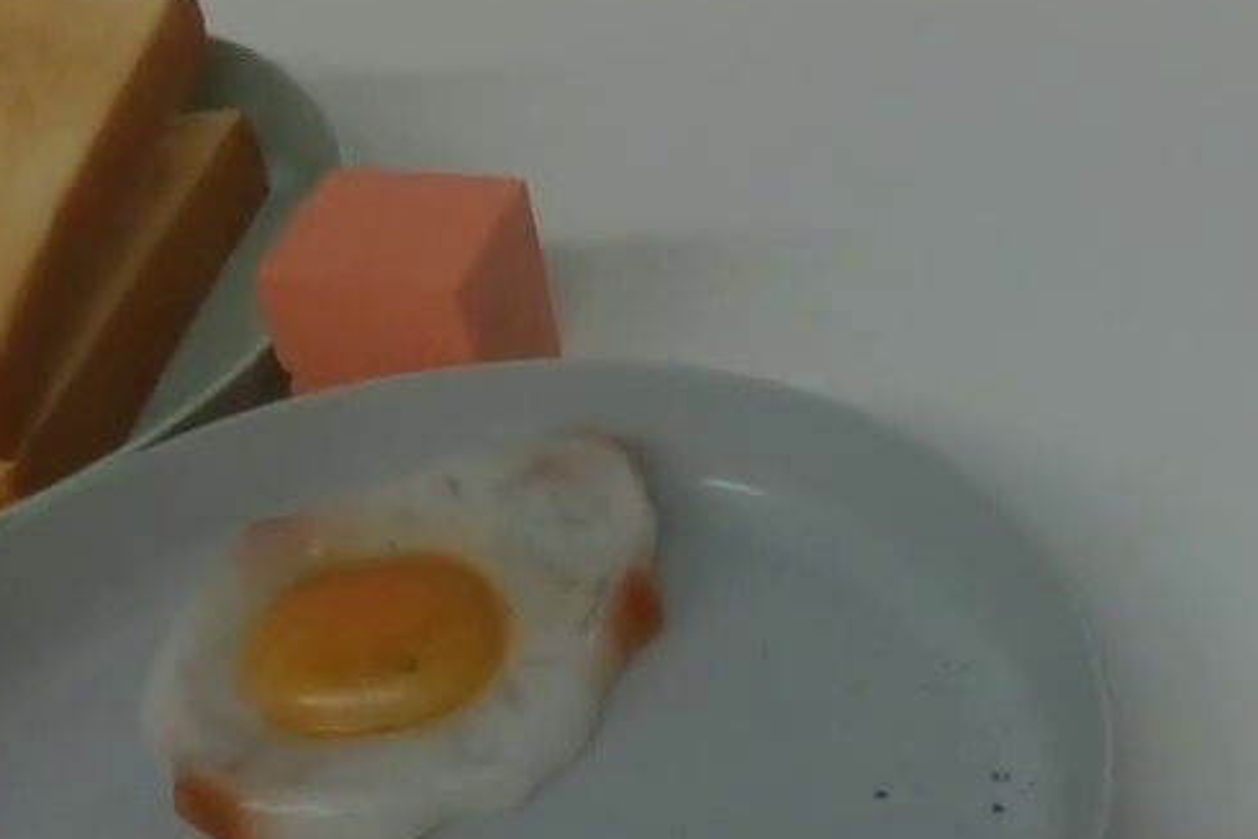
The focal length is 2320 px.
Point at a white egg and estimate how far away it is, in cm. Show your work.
Pixel: (412, 632)
Endpoints: (153, 743), (652, 576)
Size in the image = √((652 − 153)² + (743 − 576)²) = 526 px
Real size ≈ 7.6 cm
Distance from the camera = focal length × real size ÷ size in the image = 2320 × 7.6 ÷ 526 = 33.5 cm
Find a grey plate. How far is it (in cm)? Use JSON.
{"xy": [833, 791], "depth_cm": 32.7}
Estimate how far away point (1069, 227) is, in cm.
43.6
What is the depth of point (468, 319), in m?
0.378
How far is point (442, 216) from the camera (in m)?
0.385
